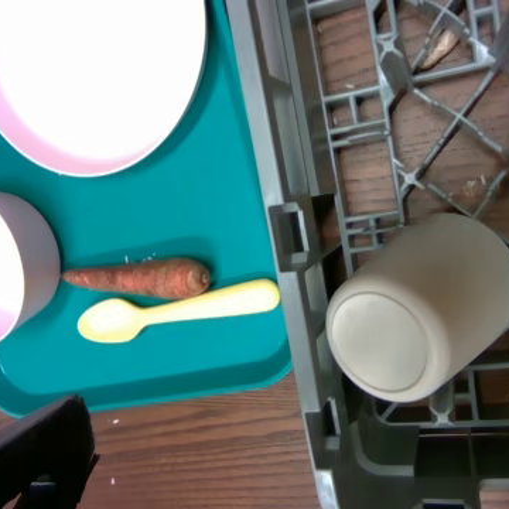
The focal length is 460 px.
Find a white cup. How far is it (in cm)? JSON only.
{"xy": [423, 306], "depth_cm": 17.2}
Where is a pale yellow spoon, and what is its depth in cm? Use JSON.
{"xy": [112, 323], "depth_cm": 33.5}
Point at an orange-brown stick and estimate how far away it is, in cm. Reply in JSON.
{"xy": [176, 277], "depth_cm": 30.0}
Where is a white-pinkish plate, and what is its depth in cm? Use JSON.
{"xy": [84, 68], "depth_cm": 31.5}
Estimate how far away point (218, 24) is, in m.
0.283
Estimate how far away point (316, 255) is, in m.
0.226
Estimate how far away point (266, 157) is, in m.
0.193
